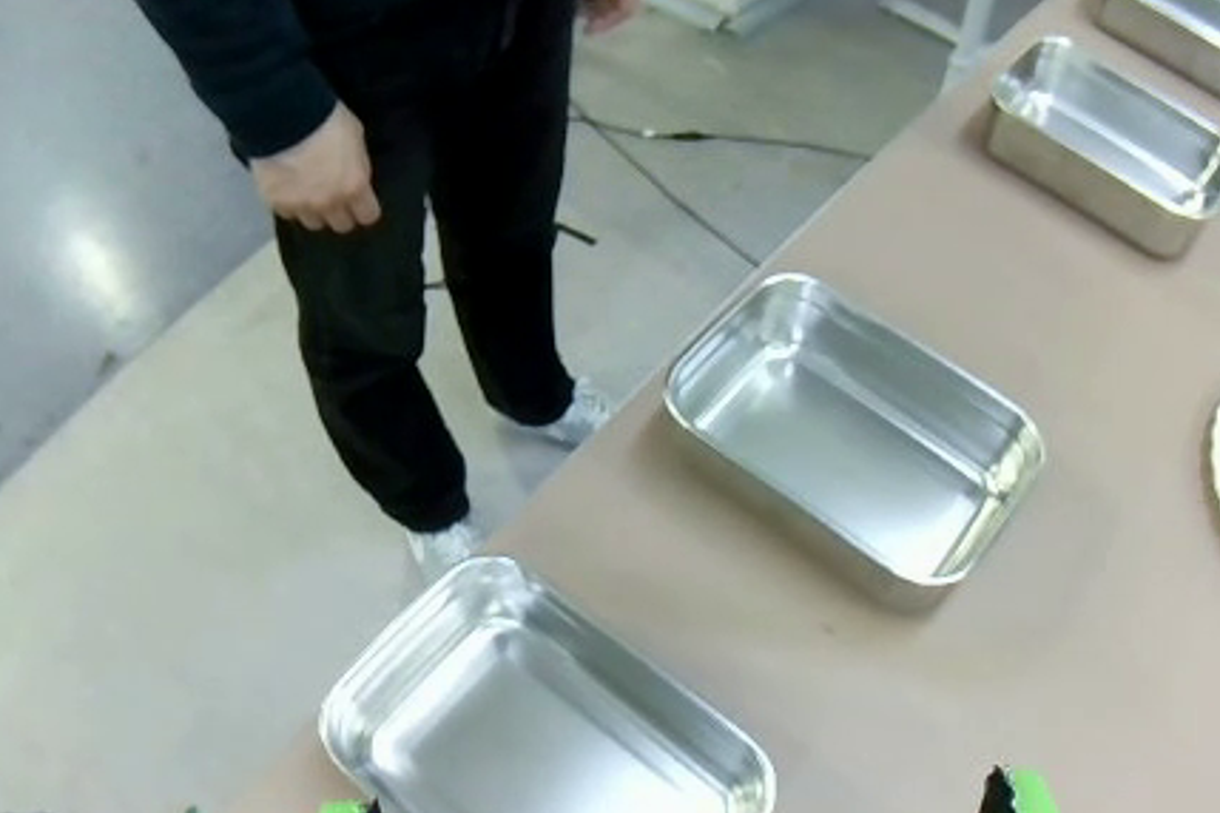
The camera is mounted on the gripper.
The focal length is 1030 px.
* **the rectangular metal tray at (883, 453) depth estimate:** 22.5 inches
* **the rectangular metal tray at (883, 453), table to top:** 2.2 inches
